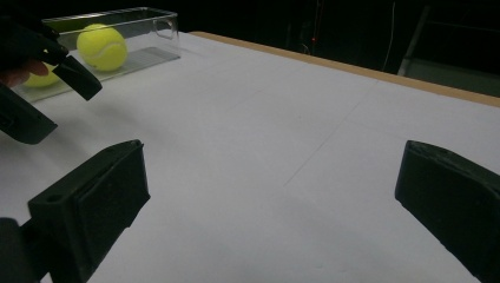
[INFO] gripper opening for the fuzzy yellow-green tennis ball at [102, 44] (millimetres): 64
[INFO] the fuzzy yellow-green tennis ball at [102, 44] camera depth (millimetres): 350
